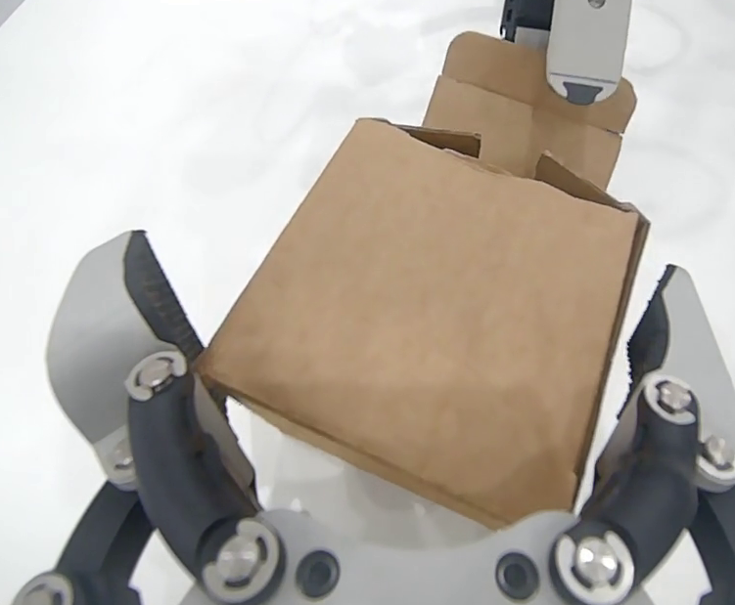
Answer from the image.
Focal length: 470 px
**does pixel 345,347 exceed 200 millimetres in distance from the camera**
No.

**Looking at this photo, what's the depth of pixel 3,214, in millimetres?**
Pixel 3,214 sits about 226 millimetres away.

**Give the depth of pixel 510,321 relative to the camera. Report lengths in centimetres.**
Roughly 10.1 centimetres from the viewpoint.

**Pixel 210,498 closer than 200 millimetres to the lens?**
Yes.

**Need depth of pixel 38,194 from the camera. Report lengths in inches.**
The camera is 9.0 inches from pixel 38,194.

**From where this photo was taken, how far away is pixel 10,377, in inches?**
Close to 7.6 inches.

